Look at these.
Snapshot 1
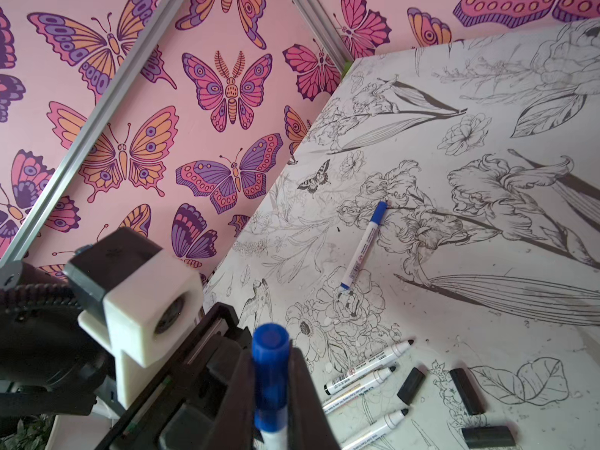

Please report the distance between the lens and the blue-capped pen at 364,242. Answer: 40.0 centimetres
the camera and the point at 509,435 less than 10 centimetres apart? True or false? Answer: False
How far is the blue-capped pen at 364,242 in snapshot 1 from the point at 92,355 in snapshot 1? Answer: 34.0 centimetres
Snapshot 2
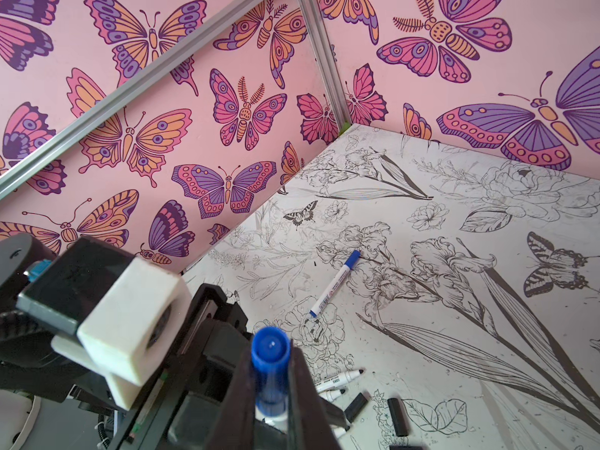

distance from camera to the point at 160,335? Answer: 9.2 centimetres
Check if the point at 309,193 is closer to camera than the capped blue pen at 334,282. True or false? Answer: False
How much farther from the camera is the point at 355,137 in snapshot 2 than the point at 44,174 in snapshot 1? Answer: 26.4 centimetres
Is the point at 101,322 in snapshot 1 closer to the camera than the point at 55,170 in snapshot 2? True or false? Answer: True
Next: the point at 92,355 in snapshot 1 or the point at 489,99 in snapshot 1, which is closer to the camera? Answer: The point at 92,355 in snapshot 1
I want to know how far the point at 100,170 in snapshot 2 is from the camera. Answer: 52.7 centimetres
